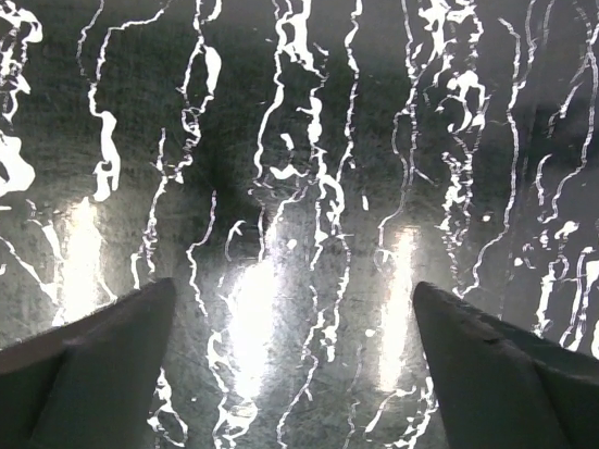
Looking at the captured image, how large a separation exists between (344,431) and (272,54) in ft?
0.889

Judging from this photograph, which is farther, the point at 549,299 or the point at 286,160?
the point at 549,299

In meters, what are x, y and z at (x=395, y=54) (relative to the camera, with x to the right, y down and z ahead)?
(0.066, -0.116, 0.293)

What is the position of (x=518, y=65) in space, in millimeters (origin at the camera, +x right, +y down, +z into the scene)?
(164, -119, 319)

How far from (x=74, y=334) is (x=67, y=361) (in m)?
0.012

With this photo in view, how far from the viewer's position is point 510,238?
33.4cm

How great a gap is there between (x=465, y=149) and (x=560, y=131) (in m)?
0.089

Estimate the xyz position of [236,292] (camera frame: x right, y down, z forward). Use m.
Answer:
(-0.042, 0.046, 0.281)

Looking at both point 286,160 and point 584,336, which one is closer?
point 286,160

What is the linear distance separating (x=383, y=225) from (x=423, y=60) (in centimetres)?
11.9

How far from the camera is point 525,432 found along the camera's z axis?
76 millimetres

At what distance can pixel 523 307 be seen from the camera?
344mm

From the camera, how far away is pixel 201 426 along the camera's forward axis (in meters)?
0.284

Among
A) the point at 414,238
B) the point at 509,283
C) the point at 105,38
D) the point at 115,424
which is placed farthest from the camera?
the point at 509,283

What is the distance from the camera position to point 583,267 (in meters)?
0.357

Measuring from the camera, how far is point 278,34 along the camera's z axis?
0.889 feet

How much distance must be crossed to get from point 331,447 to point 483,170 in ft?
0.782

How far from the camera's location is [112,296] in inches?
10.25

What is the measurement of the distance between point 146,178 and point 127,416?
177 millimetres

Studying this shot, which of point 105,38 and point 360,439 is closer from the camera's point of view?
point 105,38

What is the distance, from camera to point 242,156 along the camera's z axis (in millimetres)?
273

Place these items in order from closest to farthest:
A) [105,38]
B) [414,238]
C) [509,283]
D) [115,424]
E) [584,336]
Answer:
[115,424]
[105,38]
[414,238]
[509,283]
[584,336]

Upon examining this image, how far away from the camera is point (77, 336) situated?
0.297 ft
